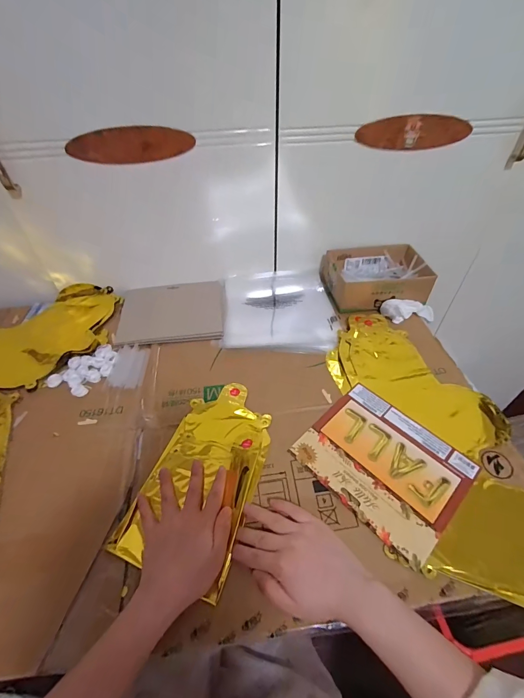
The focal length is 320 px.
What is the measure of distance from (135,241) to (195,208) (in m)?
0.145

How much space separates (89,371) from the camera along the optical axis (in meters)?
0.535

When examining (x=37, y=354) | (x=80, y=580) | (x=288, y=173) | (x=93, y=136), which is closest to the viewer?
(x=80, y=580)

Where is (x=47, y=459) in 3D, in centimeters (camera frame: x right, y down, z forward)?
(-29.4, 15.2, 44.2)

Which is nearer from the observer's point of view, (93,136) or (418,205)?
(93,136)

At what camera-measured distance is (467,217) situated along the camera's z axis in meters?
0.675

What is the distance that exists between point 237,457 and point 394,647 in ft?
0.783

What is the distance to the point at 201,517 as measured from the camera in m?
0.367

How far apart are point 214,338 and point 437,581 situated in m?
0.455

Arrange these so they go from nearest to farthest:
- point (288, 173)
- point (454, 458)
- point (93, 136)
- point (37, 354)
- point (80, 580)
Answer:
point (80, 580) < point (454, 458) < point (93, 136) < point (37, 354) < point (288, 173)

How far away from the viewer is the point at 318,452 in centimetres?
43.8

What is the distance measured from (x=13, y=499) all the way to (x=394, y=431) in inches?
19.85

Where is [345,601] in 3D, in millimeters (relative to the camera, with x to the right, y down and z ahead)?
(82, 246, 315)

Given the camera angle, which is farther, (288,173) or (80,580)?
(288,173)

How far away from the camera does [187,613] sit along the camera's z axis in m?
0.329

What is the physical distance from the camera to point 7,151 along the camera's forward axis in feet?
1.639

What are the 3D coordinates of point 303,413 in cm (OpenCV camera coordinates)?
(6.3, 9.7, 48.7)

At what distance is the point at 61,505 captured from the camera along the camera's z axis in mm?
402

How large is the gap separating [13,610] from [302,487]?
334mm

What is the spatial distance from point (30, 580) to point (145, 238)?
0.558 m

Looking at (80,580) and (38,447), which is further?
(38,447)

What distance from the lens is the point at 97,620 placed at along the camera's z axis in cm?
33.5

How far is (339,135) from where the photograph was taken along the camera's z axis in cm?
62.7
